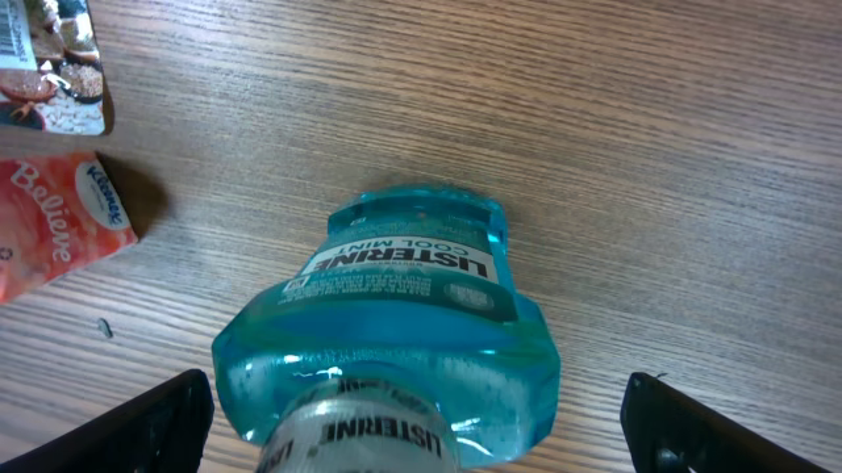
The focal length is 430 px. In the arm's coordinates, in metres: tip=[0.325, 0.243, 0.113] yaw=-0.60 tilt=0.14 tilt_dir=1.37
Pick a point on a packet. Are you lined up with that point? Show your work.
Packet: at (66, 227)
Where the gripper would land: (432, 234)
Gap right in the picture ≈ -0.159 m
Gap up in the picture ≈ 0.010 m
Picture right, in the arm's axes = (cos(yaw), sin(yaw)) = (cos(-0.60), sin(-0.60)) = (0.825, -0.565)
Picture up, in the arm's axes = (-sin(yaw), cos(yaw)) = (0.565, 0.825)
Move = gap right · picture right + gap up · picture up = -0.159 · (0.825, -0.565) + 0.010 · (0.565, 0.825) = (-0.126, 0.098) m
New position = tip + move = (0.325, 0.243) + (-0.126, 0.098) = (0.199, 0.341) m
Distance to move = √((-0.126)² + 0.098²) = 0.160 m
Lined up (within 0.02 m)? 0.160 ≥ 0.02, so no
